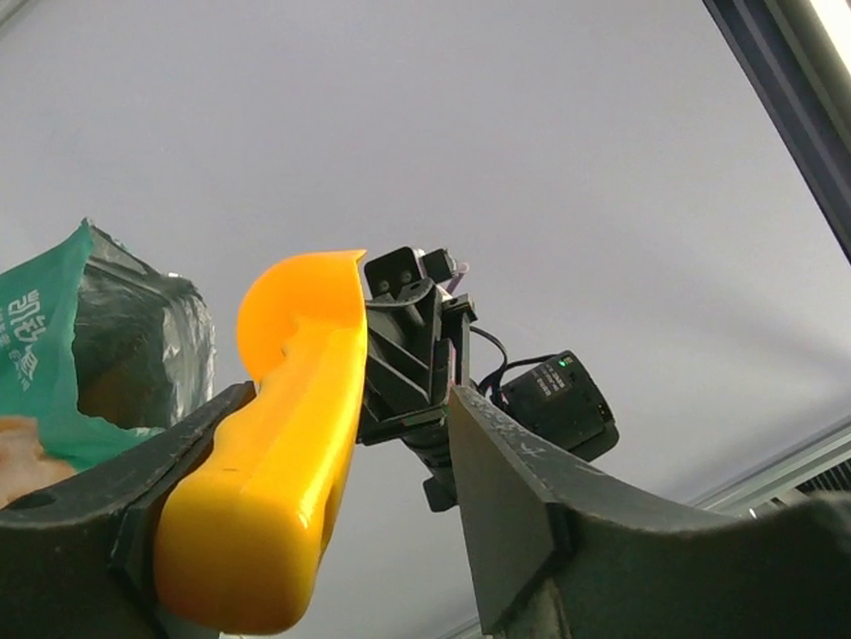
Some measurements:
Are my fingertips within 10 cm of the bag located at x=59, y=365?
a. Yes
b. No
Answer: b
